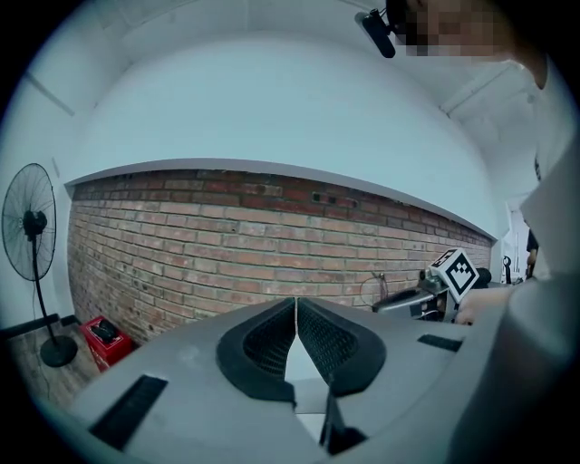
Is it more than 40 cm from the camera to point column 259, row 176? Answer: yes
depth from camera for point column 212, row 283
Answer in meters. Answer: about 0.506 m
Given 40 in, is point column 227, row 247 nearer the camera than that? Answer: yes
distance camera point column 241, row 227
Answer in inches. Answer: about 21.2 in
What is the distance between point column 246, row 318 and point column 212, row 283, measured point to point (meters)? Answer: about 0.554 m
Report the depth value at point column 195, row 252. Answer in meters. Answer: about 0.506 m
